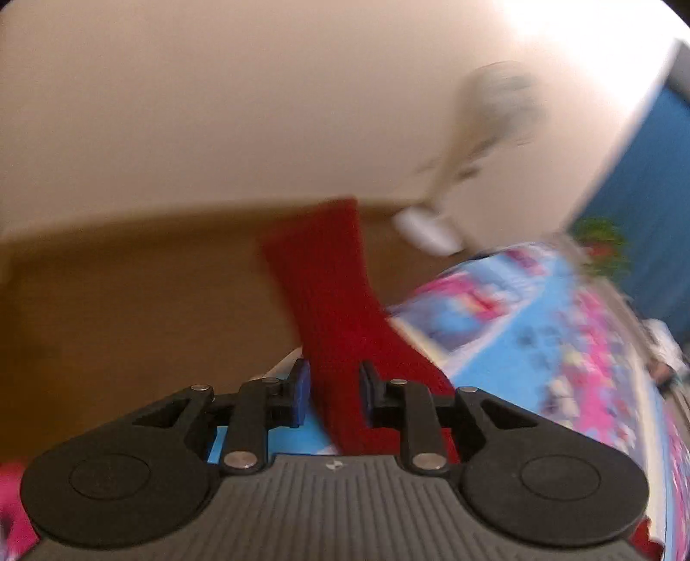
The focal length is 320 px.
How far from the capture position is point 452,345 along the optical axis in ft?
1.12

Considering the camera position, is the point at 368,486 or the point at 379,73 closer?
the point at 368,486

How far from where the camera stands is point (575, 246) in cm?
146.0

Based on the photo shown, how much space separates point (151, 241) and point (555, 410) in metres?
1.23

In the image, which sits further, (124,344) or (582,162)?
(582,162)

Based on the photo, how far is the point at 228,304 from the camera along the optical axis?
0.99 m

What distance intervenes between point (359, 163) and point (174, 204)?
0.82 m

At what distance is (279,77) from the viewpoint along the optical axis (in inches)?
32.79

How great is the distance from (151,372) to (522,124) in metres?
1.83

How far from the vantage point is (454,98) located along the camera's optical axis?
133.7cm

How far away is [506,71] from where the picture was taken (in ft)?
3.80

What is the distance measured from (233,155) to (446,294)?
2.862 ft

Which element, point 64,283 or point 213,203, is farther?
point 213,203

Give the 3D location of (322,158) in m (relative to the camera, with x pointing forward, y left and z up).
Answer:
(1.224, 0.059, 0.528)

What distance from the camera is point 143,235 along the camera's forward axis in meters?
1.00

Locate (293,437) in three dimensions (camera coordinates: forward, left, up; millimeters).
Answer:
(189, 28, -95)

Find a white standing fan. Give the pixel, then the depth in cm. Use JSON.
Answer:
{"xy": [487, 129], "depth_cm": 141.2}

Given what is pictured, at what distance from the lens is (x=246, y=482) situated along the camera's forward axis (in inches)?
2.08
